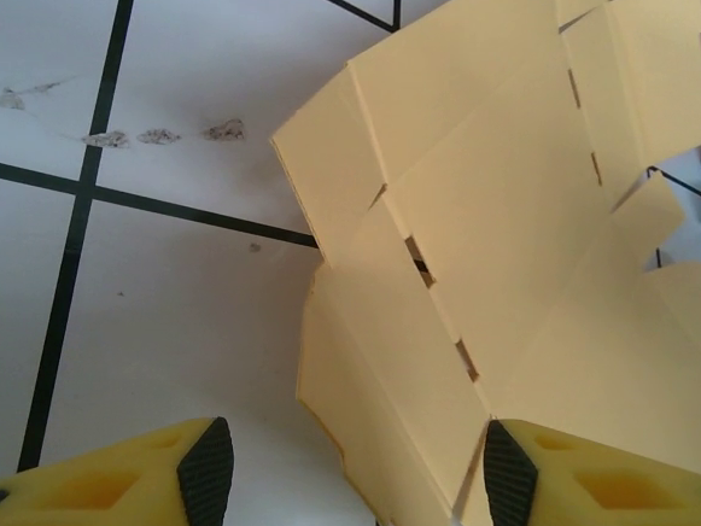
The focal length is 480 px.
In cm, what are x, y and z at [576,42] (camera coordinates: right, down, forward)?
(11.0, -10.7, 23.1)

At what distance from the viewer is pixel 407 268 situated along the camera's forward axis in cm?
15.3

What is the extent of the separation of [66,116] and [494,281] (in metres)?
0.15

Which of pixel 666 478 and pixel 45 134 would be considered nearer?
pixel 666 478

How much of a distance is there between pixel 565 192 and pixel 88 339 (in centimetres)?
20.6

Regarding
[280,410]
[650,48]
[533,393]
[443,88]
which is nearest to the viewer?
[280,410]

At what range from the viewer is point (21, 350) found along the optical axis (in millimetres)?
111

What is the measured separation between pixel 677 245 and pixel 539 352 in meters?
0.17

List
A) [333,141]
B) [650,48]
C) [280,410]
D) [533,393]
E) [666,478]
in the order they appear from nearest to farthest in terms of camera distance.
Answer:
[666,478] → [333,141] → [280,410] → [533,393] → [650,48]

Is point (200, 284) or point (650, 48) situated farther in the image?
point (650, 48)

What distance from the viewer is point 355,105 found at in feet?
0.43

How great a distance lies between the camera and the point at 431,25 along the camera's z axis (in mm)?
155

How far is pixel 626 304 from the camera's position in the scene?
0.25 metres

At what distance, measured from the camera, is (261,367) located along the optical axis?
142 millimetres

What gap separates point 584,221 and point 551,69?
7.6 centimetres

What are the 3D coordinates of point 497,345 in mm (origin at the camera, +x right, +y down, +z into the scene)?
(59, 33, 189)

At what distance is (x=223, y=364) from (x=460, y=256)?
0.09m

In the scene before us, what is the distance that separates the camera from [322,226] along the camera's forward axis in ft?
0.37

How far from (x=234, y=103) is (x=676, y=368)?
27.5cm

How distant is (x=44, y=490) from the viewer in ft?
0.21

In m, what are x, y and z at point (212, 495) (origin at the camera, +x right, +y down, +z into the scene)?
(-0.025, 0.042, 0.085)

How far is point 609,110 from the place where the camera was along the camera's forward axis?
0.25 metres

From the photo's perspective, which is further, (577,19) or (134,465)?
(577,19)
